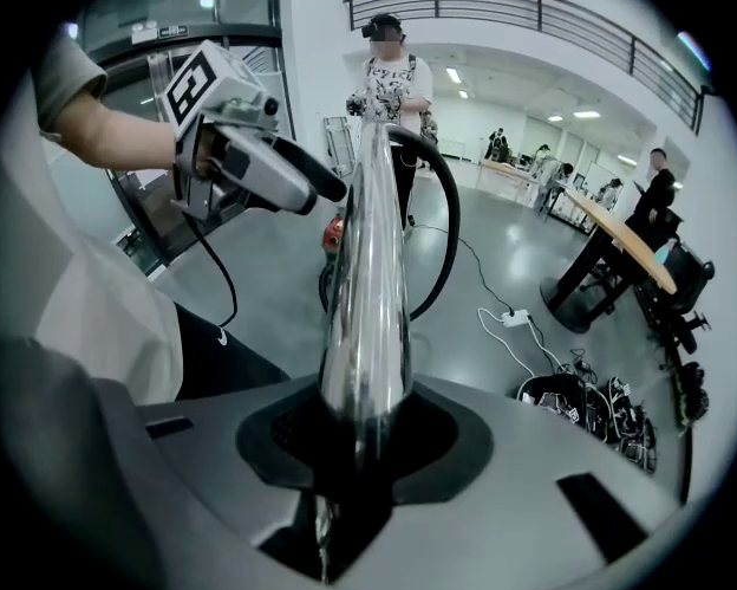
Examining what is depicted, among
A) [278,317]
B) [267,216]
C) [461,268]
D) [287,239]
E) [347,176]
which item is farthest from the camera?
[347,176]

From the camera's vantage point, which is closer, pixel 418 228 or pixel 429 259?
pixel 429 259

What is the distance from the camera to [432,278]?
126.0cm

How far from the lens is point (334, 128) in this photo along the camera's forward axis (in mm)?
2452

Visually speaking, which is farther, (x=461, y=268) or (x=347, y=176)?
(x=347, y=176)

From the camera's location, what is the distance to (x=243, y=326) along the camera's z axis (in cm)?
104.3

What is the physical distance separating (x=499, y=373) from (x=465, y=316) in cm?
38.9

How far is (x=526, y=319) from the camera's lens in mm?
981

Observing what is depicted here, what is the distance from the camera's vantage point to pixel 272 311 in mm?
1119

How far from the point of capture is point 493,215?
6.417ft

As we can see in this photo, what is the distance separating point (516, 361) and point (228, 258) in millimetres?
2505

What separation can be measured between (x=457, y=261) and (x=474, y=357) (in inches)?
31.49

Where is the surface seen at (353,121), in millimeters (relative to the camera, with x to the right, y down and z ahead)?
(-290, -3459, 2691)

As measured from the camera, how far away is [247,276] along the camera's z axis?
1.352 m

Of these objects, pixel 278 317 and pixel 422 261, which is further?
pixel 422 261

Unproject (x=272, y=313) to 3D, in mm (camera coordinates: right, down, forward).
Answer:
(-639, 129, 1108)

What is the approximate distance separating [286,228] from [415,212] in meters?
1.483

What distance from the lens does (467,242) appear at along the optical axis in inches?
60.69

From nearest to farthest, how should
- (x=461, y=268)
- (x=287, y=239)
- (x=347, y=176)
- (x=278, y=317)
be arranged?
(x=278, y=317) → (x=461, y=268) → (x=287, y=239) → (x=347, y=176)

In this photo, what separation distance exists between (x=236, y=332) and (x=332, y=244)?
2.805 ft

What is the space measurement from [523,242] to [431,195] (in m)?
1.393

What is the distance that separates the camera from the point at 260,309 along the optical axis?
1.133 meters

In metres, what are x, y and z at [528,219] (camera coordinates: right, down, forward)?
(2.342, -1.080, 1.976)
